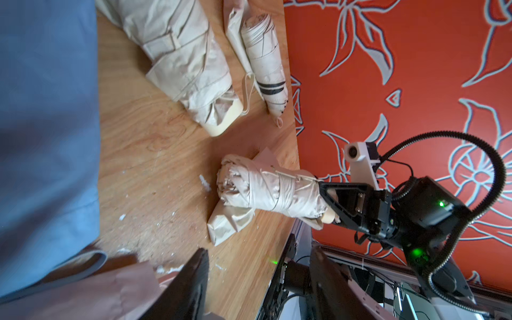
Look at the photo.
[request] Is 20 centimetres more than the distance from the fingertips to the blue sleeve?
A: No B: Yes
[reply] B
